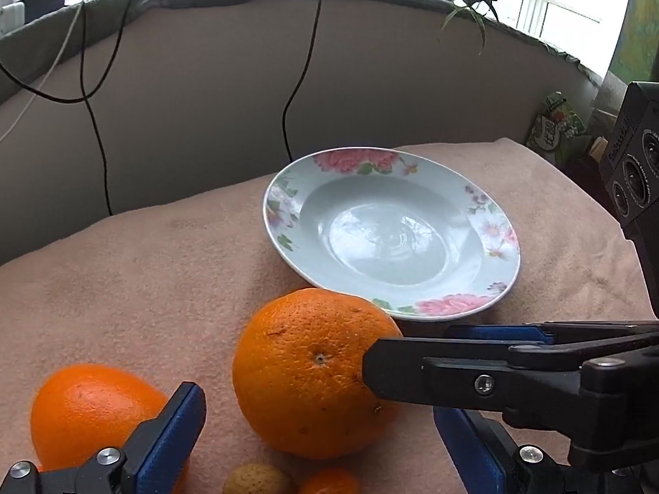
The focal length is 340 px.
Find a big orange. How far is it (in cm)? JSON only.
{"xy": [300, 391], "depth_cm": 11.7}
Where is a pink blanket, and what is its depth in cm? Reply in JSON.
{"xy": [155, 291], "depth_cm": 20.2}
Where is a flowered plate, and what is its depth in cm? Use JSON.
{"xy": [393, 229], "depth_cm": 25.2}
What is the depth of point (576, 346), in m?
0.061
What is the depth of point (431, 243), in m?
0.246
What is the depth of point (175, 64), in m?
0.282
